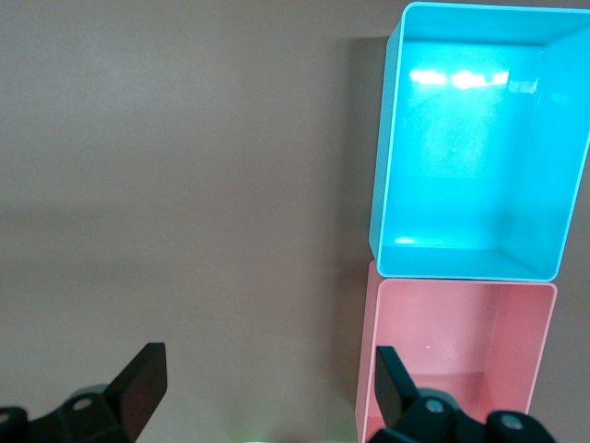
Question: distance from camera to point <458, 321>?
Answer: Roughly 59.1cm from the viewpoint.

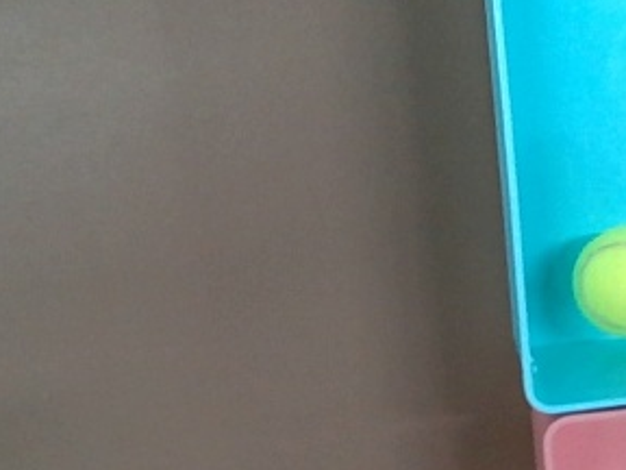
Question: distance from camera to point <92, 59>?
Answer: Roughly 53.7cm from the viewpoint.

